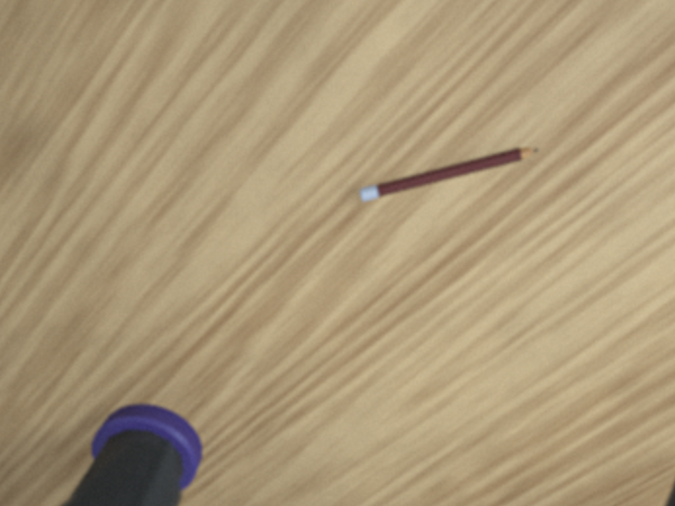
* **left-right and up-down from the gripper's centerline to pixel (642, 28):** right: 15 centimeters, up: 5 centimeters
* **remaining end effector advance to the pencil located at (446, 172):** 29 centimeters
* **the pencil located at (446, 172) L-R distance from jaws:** right: 4 centimeters
